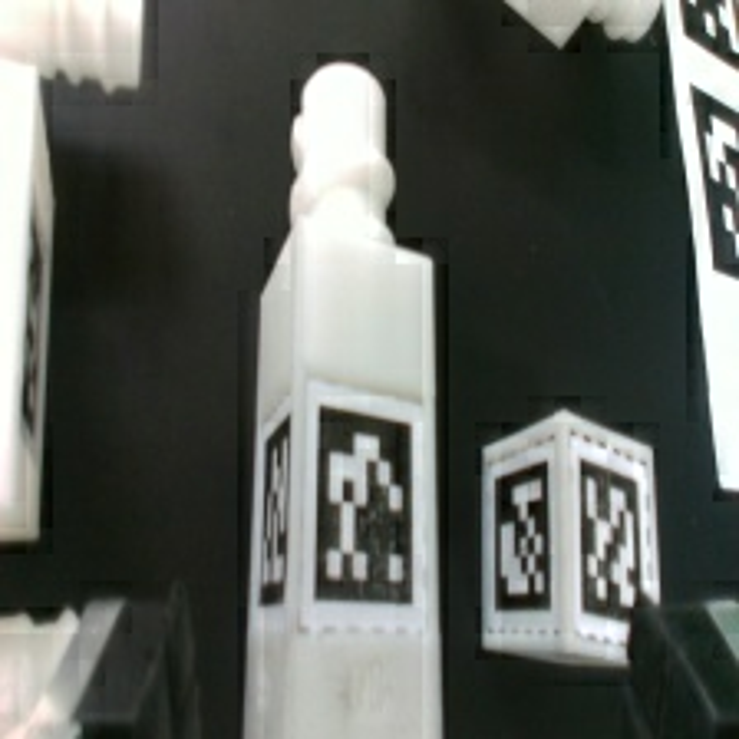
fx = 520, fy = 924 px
- the point at <526, 546> camera distance: 12.8 cm
- the point at <133, 272>-to-point at <503, 308> depth gap: 4.6 cm
- the point at <4, 555> depth estimate: 9.6 cm
- closest between the point at <658, 400> and the point at <199, 447>: The point at <199, 447>
- range to the point at <232, 681>: 11.1 cm
